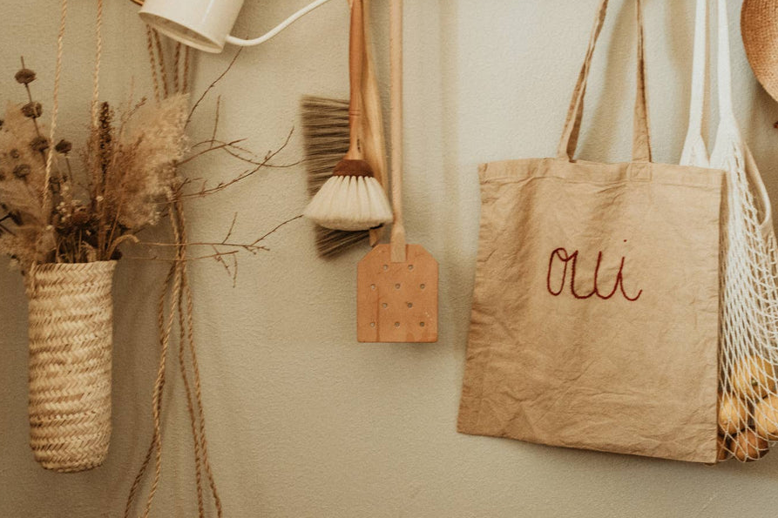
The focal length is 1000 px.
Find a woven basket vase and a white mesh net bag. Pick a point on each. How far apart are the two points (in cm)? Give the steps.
Woven basket vase: pixel (71, 364), depth: about 134.6 cm
White mesh net bag: pixel (744, 262), depth: about 140.9 cm
Difference in the image plane: about 92.9 cm
Depth difference = 140.9 - 134.6 = 6.3 cm
Straight-line distance = sqrt(difference in the image plane^2 + depth difference^2) = sqrt(92.9^2 + 6.3^2) = 93.1 cm
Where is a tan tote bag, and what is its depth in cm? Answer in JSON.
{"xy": [597, 296], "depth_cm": 144.5}
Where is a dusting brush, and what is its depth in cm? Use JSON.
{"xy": [353, 171], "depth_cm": 142.0}
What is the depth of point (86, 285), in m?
1.36
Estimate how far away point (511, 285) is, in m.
1.47
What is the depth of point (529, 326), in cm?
145.9
